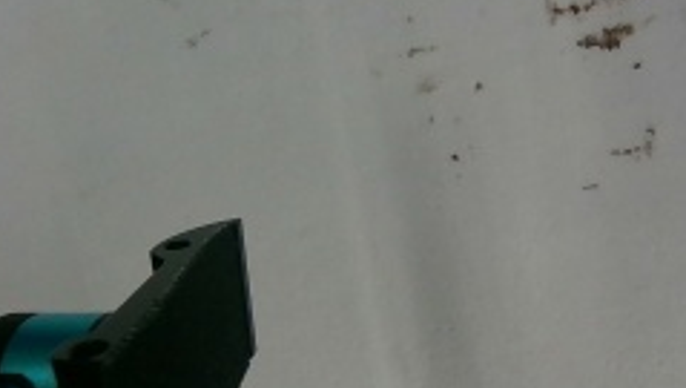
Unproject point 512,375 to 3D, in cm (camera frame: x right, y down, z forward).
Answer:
(5.2, 5.6, 18.6)

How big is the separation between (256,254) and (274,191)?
0.020 meters

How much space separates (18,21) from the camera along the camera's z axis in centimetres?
19.6

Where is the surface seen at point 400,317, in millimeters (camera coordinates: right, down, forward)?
(18, 38, 189)

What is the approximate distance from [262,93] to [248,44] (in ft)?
0.048

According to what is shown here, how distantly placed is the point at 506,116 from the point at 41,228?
143 millimetres

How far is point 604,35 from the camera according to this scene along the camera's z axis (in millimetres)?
174

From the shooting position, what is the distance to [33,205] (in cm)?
20.1

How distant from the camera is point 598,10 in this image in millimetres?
173

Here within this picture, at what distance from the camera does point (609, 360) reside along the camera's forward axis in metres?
0.182

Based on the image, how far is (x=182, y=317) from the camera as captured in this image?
0.081 m

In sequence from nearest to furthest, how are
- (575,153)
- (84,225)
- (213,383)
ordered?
(213,383)
(575,153)
(84,225)

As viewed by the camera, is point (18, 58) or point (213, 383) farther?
point (18, 58)

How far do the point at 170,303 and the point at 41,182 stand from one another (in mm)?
141

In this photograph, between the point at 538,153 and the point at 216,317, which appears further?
the point at 538,153

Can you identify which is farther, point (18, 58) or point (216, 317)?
point (18, 58)

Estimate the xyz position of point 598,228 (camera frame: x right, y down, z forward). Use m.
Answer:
(0.077, 0.010, 0.179)

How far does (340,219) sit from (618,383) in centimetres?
10.0

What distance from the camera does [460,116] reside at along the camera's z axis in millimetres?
182

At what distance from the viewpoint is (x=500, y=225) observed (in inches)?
7.19

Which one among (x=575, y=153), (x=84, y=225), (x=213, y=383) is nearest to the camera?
(x=213, y=383)

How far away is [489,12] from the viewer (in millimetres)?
178

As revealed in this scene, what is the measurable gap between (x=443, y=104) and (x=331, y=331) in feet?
0.251
